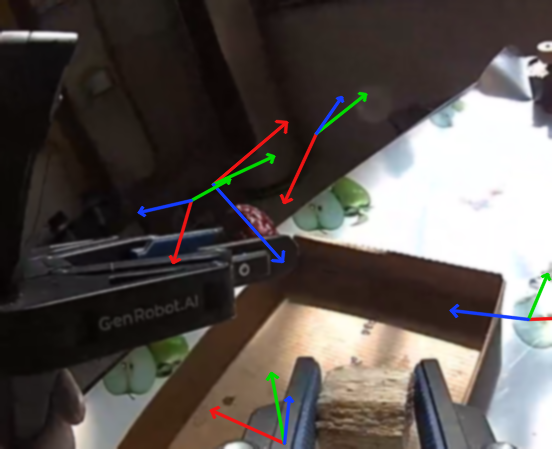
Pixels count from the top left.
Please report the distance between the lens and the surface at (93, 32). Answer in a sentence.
It's roughly 169.9 cm from the lens.
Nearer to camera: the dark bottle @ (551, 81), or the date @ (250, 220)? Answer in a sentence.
The date is closer.
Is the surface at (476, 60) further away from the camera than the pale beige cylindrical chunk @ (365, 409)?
yes
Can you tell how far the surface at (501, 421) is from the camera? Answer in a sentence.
It's roughly 23.1 cm from the lens.
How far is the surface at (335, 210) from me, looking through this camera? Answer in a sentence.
Its depth is about 47.0 cm.
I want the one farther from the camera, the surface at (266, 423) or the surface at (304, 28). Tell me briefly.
The surface at (304, 28), by depth.
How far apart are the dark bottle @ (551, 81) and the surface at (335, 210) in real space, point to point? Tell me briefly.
Estimated: 38.1 cm.
